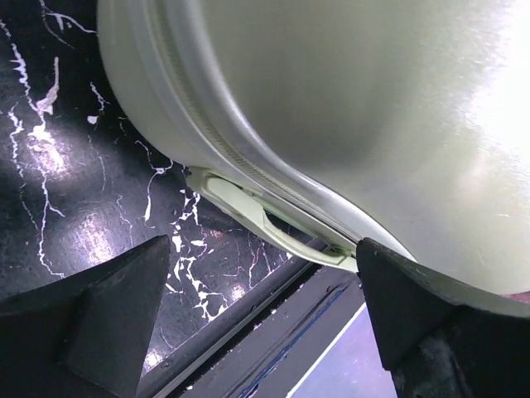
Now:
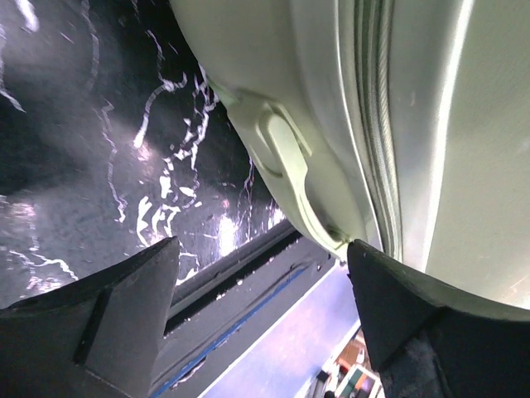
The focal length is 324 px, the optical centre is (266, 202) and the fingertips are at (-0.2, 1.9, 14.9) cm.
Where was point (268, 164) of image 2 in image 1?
[231, 210]
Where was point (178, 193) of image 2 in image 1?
[190, 246]
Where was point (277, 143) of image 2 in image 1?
[219, 194]
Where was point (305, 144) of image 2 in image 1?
[253, 190]
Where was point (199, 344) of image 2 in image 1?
[249, 373]
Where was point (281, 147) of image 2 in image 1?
[223, 196]
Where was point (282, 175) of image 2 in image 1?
[241, 214]
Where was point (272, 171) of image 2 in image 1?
[236, 214]
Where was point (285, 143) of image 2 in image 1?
[226, 193]
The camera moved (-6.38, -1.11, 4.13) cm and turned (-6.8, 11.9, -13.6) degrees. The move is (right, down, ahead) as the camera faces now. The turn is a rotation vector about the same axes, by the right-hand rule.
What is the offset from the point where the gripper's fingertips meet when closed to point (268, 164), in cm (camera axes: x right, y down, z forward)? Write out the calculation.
Match in image 1: (231, 210)
Lens distortion: small
With the camera's turn undone = (231, 210) rotated by (6.8, -11.9, 13.6) degrees = (164, 154)
Parallax in x = 164 − 268 = -104 px
Pixels from centre = 164 − 266 = -102 px
Depth = (focal length × move right − pixels from centre × move ahead) / parallax = (324 × (-6.38) − (-102) × 4.13) / (-104) = (-2067.12 − (-421.26)) / (-104) = -1645.86 / (-104) = 15.8 cm
Right of the camera = (x − centre x) × depth / focal length = (268 − 266) × 15.8 / 324 = 0.1 cm
Down from the camera = (y − centre y) × depth / focal length = (164 − 202) × 15.8 / 324 = -1.9 cm
Offset = (right, down, depth) − fingertips = (0.1, -1.9, 15.8) − (-0.2, 1.9, 14.9) = (0.3, -3.8, 0.9) cm
Would closing now pinch that exact spot? no
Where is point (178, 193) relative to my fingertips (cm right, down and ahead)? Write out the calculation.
Match in image 1: (190, 246)
Lens distortion: small
With the camera's turn undone = (190, 246) rotated by (6.8, -11.9, 13.6) degrees = (111, 181)
Parallax in x = 111 − 178 = -67 px
Pixels from centre = 111 − 266 = -155 px
Depth = (focal length × move right − pixels from centre × move ahead) / parallax = (324 × (-6.38) − (-155) × 4.13) / (-67) = (-2067.12 − (-640.15)) / (-67) = -1426.97 / (-67) = 21.3 cm
Right of the camera = (x − centre x) × depth / focal length = (178 − 266) × 21.3 / 324 = -5.8 cm
Down from the camera = (y − centre y) × depth / focal length = (193 − 202) × 21.3 / 324 = -0.6 cm
Offset = (right, down, depth) − fingertips = (-5.8, -0.6, 21.3) − (-0.2, 1.9, 14.9) = (-5.6, -2.5, 6.4) cm
Would closing now pinch that exact spot? no
